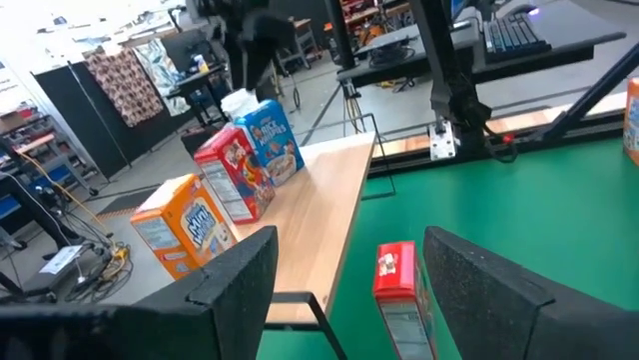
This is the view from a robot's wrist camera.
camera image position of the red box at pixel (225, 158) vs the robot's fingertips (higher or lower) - Higher.
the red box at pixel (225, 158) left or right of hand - Left.
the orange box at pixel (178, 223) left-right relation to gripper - Left.
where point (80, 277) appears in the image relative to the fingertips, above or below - Below.
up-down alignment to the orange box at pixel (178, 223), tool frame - Down 9.0 cm.
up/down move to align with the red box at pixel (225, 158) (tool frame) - Down 6.0 cm.
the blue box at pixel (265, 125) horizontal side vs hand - Left.
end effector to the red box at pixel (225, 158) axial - 31.8 cm.
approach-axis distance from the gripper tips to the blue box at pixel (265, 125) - 42.4 cm.
